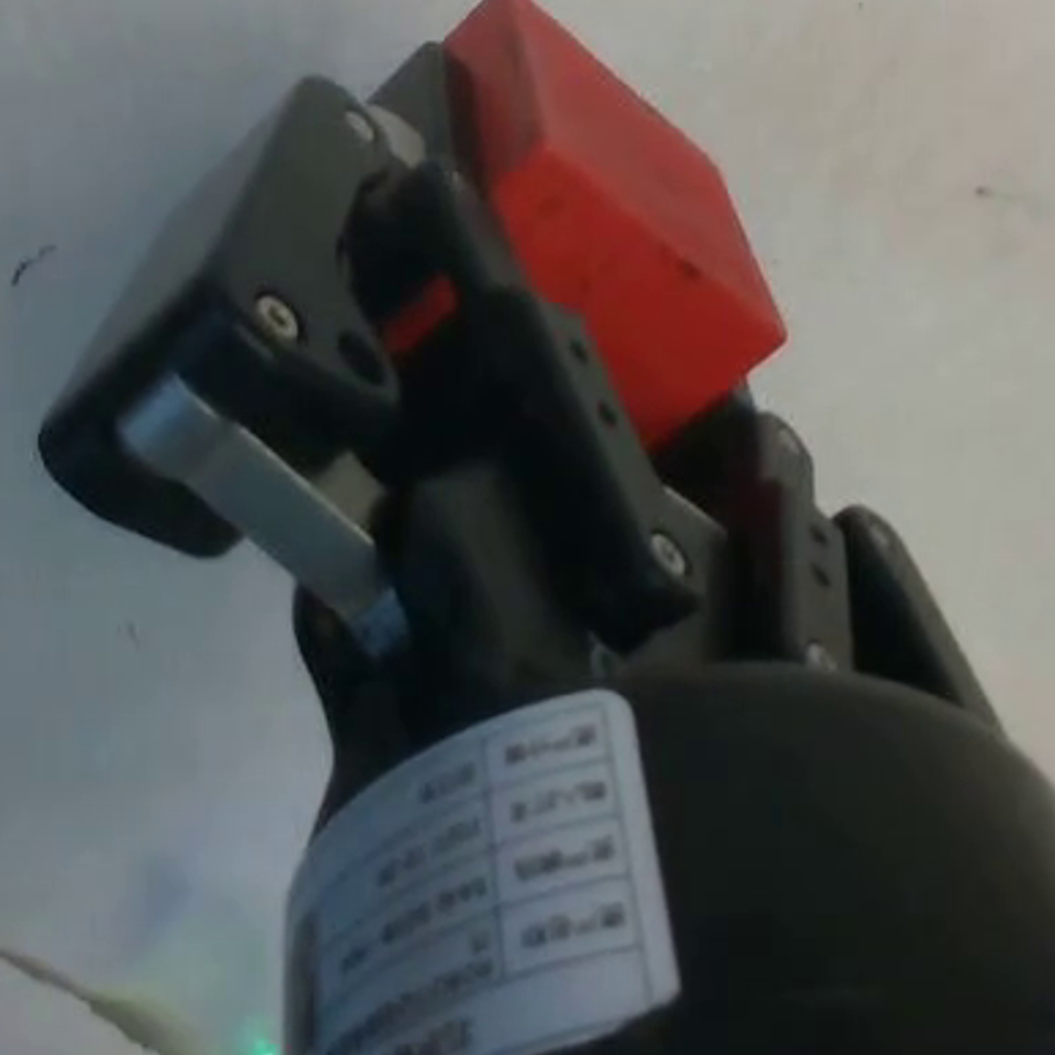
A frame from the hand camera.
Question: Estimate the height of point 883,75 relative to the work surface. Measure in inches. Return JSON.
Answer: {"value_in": 0.0}

